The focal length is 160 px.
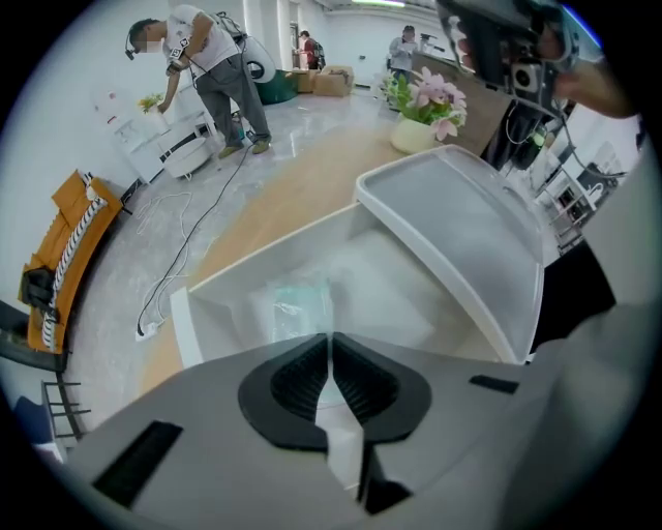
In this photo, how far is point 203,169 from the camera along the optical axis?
1.061 metres

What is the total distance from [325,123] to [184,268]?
1946mm

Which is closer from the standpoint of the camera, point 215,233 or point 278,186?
point 278,186

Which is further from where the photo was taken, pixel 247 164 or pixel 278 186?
pixel 247 164

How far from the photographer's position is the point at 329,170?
258 mm

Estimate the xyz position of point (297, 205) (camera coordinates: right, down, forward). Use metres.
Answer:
(-0.045, -0.079, 0.216)

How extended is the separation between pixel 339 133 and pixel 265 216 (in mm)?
330

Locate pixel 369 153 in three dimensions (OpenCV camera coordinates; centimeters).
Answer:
(8.9, -22.9, 29.3)

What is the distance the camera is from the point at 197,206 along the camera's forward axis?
0.854 metres

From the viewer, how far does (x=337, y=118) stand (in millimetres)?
1576

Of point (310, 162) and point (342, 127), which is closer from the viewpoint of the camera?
point (310, 162)

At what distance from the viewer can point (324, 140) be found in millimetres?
321

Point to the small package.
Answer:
(301, 300)

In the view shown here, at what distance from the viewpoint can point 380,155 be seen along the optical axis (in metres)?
0.292

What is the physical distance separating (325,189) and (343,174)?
0.181 ft

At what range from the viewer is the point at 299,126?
1398mm

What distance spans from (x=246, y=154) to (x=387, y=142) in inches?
52.35

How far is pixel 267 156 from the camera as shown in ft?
3.579
